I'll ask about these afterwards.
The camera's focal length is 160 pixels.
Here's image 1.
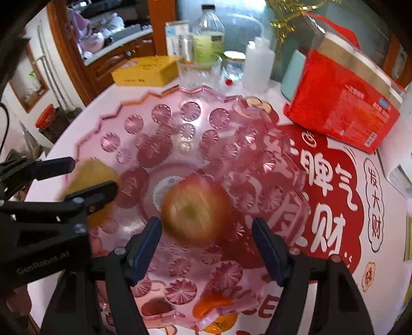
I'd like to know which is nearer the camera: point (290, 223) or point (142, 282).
Point (290, 223) is nearer.
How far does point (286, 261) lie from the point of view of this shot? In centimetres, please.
Maybe 6.4 centimeters.
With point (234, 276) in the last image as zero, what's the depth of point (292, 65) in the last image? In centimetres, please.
It's 8.4 centimeters deeper.
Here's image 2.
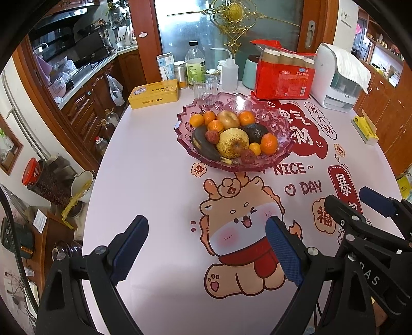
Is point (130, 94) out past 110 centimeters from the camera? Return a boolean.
false
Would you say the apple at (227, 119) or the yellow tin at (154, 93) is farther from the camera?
It would be the yellow tin.
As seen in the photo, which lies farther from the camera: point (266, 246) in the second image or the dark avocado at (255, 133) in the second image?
the dark avocado at (255, 133) in the second image
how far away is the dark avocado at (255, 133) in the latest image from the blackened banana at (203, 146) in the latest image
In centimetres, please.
My estimate is 12.9 centimeters.
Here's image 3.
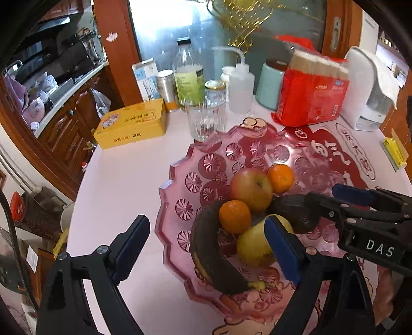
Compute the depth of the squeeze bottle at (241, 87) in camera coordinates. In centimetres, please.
The squeeze bottle at (241, 87) sits about 33.3 centimeters away.
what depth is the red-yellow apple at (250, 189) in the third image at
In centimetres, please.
It's about 19.7 centimeters away.
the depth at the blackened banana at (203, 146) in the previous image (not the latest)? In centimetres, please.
Its depth is about 30.7 centimeters.
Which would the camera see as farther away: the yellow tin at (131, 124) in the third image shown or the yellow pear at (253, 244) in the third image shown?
The yellow tin, it's more distant.
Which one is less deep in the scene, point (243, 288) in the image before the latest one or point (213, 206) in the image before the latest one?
point (243, 288) in the image before the latest one
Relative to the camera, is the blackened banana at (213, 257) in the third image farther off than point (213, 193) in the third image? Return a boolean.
false
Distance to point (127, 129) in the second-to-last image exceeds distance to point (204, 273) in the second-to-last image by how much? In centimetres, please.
It's 20.9 centimeters deeper.
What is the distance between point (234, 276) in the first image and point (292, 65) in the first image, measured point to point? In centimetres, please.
Estimated: 39.4 centimeters.
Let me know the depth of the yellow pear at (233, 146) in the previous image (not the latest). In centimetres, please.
32.3 centimeters, roughly.
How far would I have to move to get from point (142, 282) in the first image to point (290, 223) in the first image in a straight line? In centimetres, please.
It's about 17.5 centimeters.
